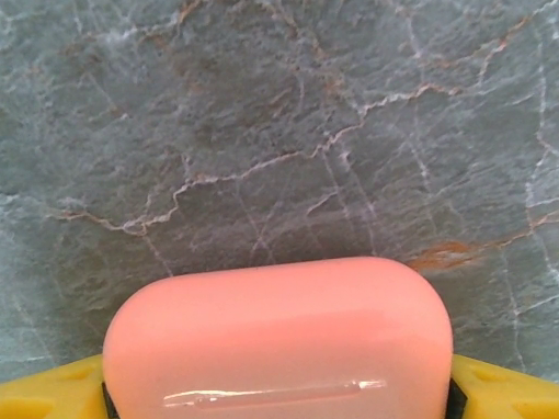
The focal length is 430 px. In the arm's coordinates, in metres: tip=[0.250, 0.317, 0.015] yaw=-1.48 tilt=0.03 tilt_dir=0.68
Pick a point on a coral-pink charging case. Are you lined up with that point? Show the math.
Coral-pink charging case: at (306, 369)
Going straight down, the gripper lands at: (284, 372)
Offset right in the picture ≈ 0.004 m
Offset up in the picture ≈ 0.020 m
Picture right, in the arm's axes = (cos(yaw), sin(yaw)) = (cos(-1.48), sin(-1.48)) = (0.091, -0.996)
Picture up, in the arm's axes = (-sin(yaw), cos(yaw)) = (0.996, 0.091)
Move = offset right × picture right + offset up × picture up = 0.004 × (0.091, -0.996) + 0.020 × (0.996, 0.091) = (0.020, -0.002) m
Target = tip + move = (0.250, 0.317) + (0.020, -0.002) = (0.270, 0.315) m
Length of the move = √(0.020² + (-0.002)²) = 0.02010 m
Lined up (within 0.02 m)? 0.02010 ≥ 0.02, so no
